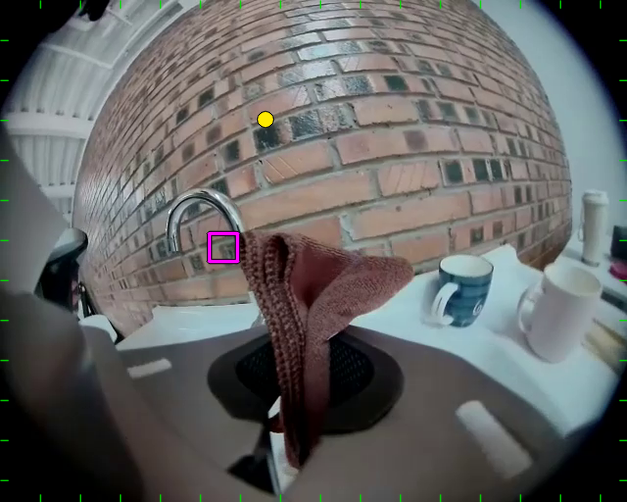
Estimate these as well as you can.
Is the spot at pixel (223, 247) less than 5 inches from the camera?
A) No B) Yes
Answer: A) No
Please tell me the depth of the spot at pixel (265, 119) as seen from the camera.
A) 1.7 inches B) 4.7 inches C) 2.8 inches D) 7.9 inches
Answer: D) 7.9 inches
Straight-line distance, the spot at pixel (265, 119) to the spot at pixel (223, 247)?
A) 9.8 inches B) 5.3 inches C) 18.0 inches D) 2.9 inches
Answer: A) 9.8 inches
